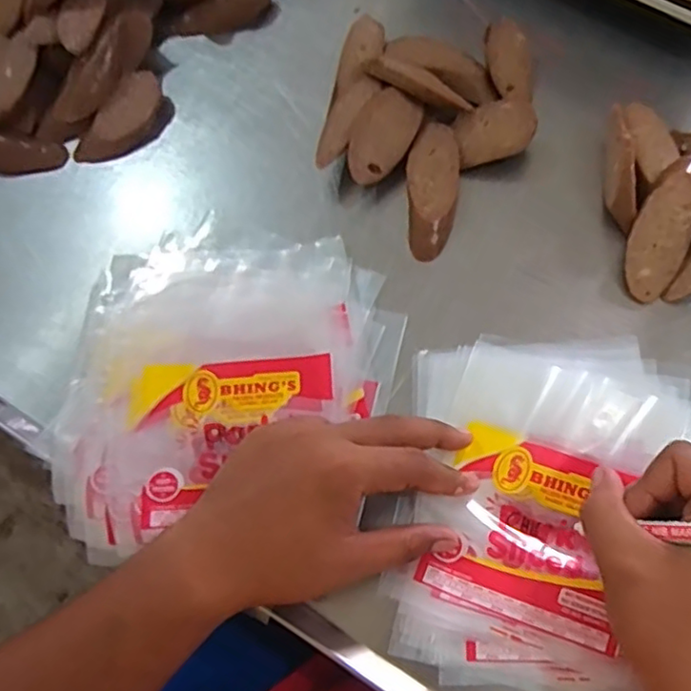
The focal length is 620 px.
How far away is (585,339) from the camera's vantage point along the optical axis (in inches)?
16.57

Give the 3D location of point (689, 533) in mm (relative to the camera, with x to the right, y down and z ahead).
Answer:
(171, 93, 283)

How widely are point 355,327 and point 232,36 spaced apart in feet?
1.014

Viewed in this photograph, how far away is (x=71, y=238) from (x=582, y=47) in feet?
1.460

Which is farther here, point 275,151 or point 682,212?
point 275,151

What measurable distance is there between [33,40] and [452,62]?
0.337m

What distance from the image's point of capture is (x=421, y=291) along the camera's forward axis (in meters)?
0.455

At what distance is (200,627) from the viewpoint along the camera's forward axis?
0.345 metres

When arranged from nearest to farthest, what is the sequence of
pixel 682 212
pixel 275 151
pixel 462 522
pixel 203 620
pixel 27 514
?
pixel 203 620 → pixel 462 522 → pixel 682 212 → pixel 275 151 → pixel 27 514

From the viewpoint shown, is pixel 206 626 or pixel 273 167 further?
pixel 273 167

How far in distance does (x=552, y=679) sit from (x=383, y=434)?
177mm

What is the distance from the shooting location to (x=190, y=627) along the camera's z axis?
34.2cm

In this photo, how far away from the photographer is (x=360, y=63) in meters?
0.521

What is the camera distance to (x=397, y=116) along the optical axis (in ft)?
1.583

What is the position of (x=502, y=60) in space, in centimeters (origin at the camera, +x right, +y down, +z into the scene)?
(12.7, -22.3, 51.0)

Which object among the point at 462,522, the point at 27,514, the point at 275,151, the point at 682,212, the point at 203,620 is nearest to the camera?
the point at 203,620

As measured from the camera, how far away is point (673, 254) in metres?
0.421

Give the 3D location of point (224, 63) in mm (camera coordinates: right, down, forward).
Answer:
(-99, -237, 578)

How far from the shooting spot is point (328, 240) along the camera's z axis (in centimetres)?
48.0

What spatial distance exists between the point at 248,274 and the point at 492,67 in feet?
0.832

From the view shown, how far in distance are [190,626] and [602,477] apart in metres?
0.247

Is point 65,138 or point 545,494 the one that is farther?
point 65,138

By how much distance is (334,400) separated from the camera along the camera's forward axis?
426 millimetres
